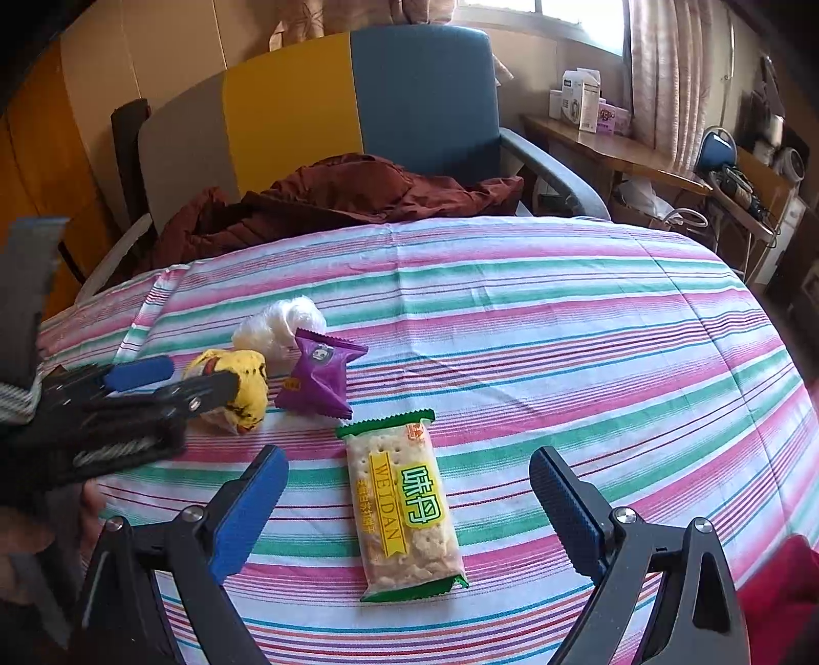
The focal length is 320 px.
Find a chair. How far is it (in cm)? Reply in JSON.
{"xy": [419, 97], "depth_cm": 60.0}
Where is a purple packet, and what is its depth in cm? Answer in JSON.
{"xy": [320, 381], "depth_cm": 19.3}
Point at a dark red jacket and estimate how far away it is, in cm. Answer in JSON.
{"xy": [332, 199], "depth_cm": 41.9}
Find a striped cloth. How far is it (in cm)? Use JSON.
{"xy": [512, 286], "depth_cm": 27.4}
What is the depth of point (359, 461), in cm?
17.1
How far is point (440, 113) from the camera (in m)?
0.632
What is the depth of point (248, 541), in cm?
7.4
